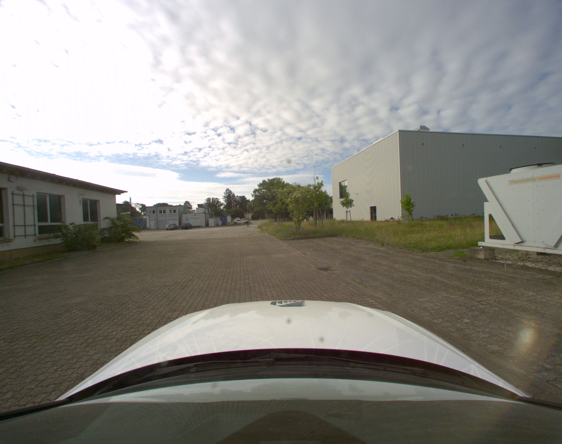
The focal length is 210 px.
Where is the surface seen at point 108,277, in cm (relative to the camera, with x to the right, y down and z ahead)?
(-538, 171, 641)

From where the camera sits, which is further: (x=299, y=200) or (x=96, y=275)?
(x=299, y=200)

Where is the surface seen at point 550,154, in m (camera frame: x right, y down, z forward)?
(49.63, -12.30, 39.31)

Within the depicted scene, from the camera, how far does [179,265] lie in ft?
25.7

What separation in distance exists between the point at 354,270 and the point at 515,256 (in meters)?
5.02

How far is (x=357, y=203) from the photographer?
4563cm

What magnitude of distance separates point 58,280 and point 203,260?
13.5 ft

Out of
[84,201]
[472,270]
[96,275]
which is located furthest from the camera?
[84,201]

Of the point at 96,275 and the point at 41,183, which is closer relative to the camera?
the point at 96,275

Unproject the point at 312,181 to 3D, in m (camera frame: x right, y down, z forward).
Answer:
(2.29, -3.26, 17.66)

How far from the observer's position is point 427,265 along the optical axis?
6196 mm

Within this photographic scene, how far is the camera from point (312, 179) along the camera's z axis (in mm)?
17872

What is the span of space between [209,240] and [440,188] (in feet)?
121

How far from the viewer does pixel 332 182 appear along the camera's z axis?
57.4 metres

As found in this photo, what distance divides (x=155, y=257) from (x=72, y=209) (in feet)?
25.9

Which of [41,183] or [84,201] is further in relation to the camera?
[84,201]

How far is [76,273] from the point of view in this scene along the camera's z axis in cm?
706

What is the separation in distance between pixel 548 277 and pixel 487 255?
1611mm

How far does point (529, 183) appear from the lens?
527cm

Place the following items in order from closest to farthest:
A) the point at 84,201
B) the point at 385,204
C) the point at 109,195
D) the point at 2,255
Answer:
the point at 2,255 < the point at 84,201 < the point at 109,195 < the point at 385,204

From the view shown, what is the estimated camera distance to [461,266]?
5981mm

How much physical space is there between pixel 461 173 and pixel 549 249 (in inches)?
1541

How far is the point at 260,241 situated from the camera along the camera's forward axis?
1476cm
